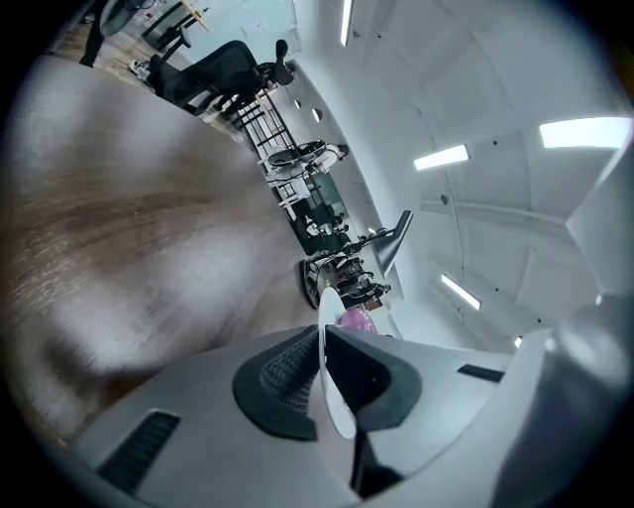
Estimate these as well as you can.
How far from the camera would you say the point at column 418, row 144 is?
240.8cm
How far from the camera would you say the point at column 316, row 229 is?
307.9cm
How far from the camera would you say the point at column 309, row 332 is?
9.4cm
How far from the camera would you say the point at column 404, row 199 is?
350.0cm
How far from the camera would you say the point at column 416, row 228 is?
372.0cm
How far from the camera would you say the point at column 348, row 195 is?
465.0cm
